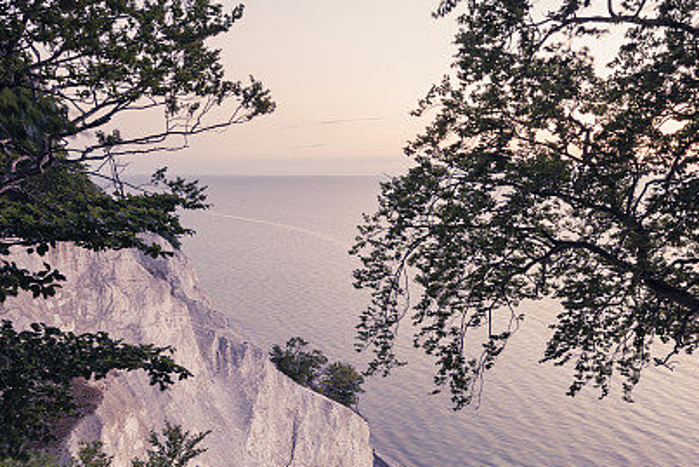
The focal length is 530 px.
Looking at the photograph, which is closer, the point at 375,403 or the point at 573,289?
the point at 573,289

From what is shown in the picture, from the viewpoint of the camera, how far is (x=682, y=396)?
5066 cm

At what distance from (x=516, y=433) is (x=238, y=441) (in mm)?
30728

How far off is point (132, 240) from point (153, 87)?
5.13 m

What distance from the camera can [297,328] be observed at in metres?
78.8

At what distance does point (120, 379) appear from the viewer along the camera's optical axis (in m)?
24.9

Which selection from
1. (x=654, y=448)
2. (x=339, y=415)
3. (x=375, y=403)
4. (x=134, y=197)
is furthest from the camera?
(x=375, y=403)

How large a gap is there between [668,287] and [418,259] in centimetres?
549

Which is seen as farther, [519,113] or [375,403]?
[375,403]

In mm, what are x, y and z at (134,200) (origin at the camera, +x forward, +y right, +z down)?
(8273, -2720, -359)

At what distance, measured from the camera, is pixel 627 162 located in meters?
9.91

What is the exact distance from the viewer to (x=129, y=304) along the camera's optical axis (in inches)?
1249

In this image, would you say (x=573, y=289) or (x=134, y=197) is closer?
(x=134, y=197)

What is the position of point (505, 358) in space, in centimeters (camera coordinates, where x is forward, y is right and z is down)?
(6634, 2117, 1675)

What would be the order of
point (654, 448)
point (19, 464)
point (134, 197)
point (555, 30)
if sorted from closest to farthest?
point (134, 197)
point (555, 30)
point (19, 464)
point (654, 448)

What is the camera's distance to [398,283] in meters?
11.4

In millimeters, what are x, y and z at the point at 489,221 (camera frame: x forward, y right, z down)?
(10776, 3025, -244)

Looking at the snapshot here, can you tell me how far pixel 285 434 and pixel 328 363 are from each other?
31.0 meters

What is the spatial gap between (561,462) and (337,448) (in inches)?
905

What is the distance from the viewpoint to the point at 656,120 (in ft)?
32.7

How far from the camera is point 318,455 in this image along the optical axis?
31582 mm

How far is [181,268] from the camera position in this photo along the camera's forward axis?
47.9 m

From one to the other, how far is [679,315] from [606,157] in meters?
4.54
